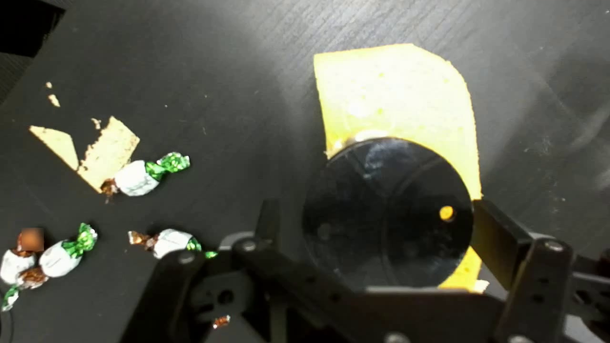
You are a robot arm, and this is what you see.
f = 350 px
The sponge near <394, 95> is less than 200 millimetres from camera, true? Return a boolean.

true

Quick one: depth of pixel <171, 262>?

104 millimetres

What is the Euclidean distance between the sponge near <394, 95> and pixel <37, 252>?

266 millimetres

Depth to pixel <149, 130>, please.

233 millimetres

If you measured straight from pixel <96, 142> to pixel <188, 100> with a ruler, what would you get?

71 millimetres

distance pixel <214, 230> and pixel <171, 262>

139 millimetres

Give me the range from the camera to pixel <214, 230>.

240 millimetres

